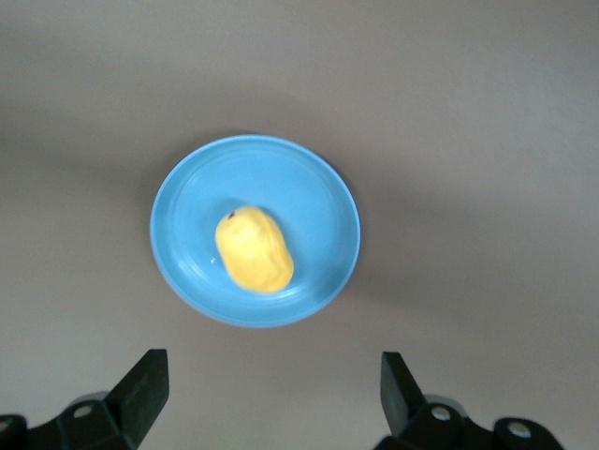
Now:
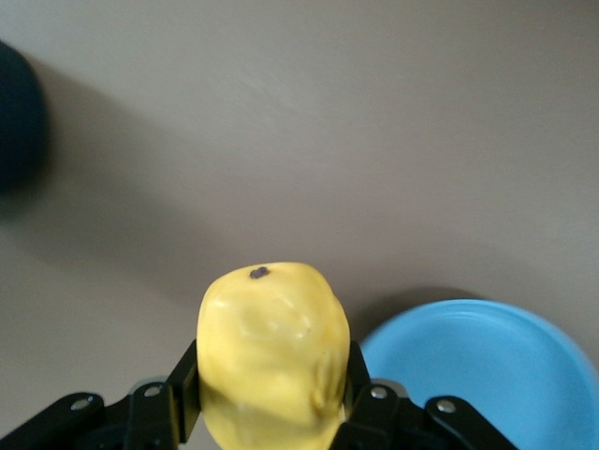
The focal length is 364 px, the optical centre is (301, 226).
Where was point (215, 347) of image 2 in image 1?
moved
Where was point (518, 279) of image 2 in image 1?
[286, 119]
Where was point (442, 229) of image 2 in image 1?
[211, 75]
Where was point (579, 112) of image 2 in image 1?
out of view
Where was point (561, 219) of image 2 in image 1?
[316, 56]
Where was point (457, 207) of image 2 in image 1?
[221, 52]
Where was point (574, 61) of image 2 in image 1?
out of view
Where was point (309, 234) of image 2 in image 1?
[86, 94]
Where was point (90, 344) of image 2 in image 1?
out of view
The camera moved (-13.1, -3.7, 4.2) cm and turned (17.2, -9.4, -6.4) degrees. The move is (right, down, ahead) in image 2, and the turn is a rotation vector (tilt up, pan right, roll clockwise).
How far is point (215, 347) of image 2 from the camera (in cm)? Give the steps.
Same point in image 1: it moved, so can't triangulate
Estimated depth ≈ 11.9 cm
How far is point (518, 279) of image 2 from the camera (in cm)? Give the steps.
Same point in image 1: (286, 119)
Lens distortion: small
With the camera's turn undone = (286, 119) rotated by (-17.2, 9.4, 6.4) degrees = (351, 233)
Disparity in x = 351 − 518 = -167 px
Pixels from centre = 351 − 301 = 50 px
Depth = (focal length × move right − pixels from centre × move ahead) ÷ disparity = (364 × (-13.1) − 50 × 4.2) ÷ (-167) = (-4768.4 − 210) ÷ (-167) = -4978.4 ÷ (-167) = 29.8 cm
